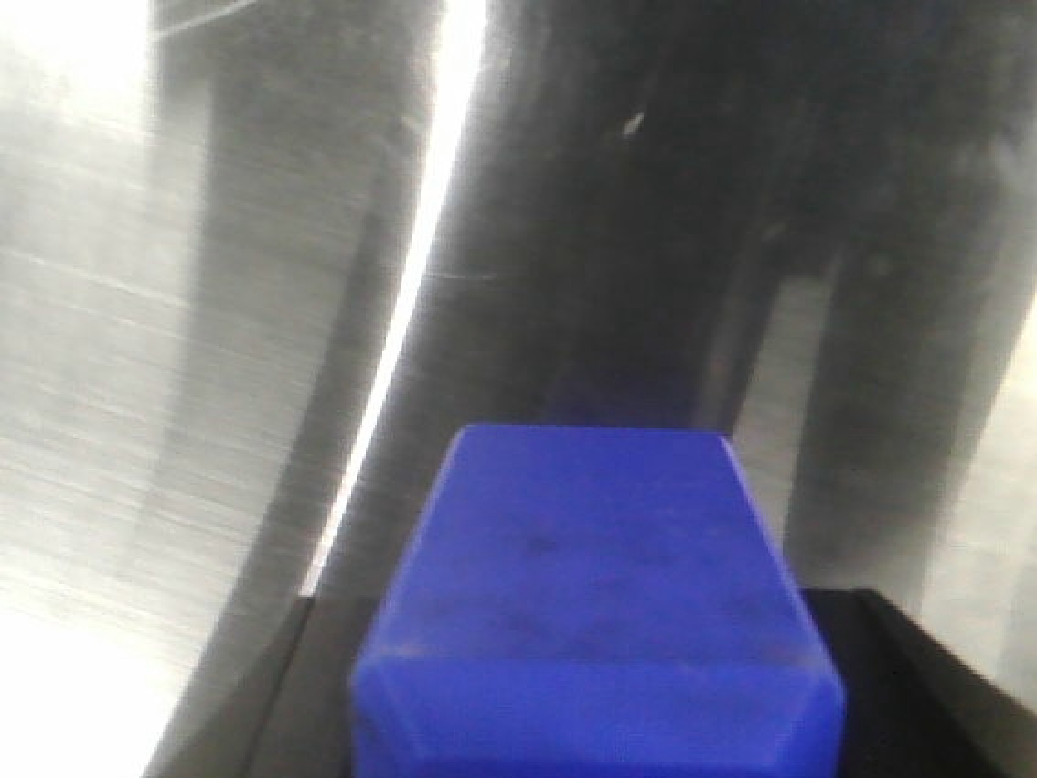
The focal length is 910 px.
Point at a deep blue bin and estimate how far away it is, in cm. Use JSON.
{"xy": [598, 687], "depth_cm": 7.0}
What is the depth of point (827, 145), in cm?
16.7
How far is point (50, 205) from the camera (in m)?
0.182
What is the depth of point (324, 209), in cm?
17.8
